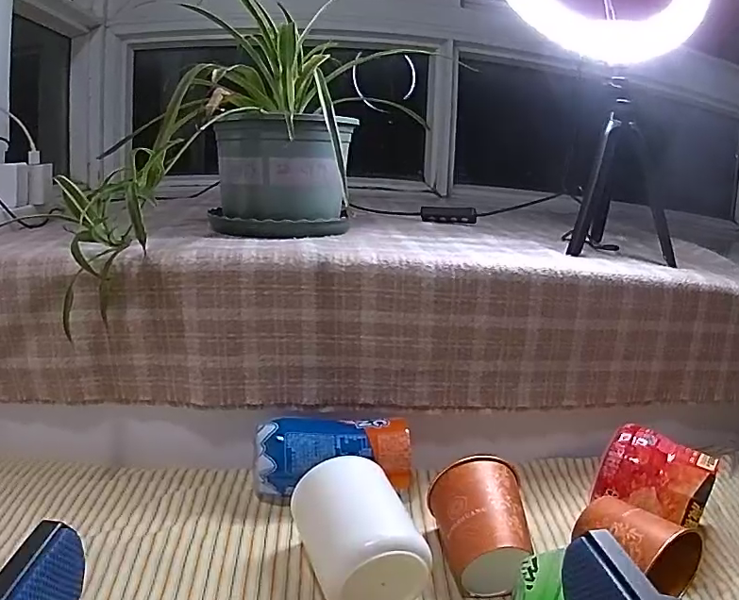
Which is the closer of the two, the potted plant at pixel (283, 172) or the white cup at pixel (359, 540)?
the white cup
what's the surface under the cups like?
They're lying on a striped, cream-coloured cloth.
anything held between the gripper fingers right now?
No, nothing held
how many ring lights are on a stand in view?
Just one
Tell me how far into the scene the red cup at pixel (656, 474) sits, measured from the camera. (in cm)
40.3 cm
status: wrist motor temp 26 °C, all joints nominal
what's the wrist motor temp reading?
26 °C
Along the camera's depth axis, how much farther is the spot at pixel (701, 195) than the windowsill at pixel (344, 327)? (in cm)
91.3 cm
